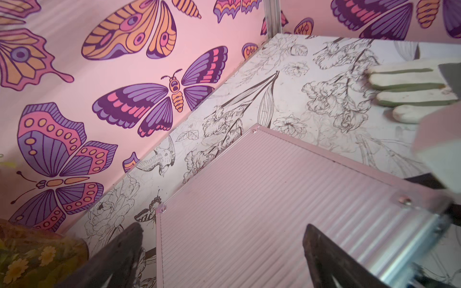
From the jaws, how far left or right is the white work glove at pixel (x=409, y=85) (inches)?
Right by 12.3 inches.
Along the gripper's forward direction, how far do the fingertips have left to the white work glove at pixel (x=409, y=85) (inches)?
About 8.6 inches.
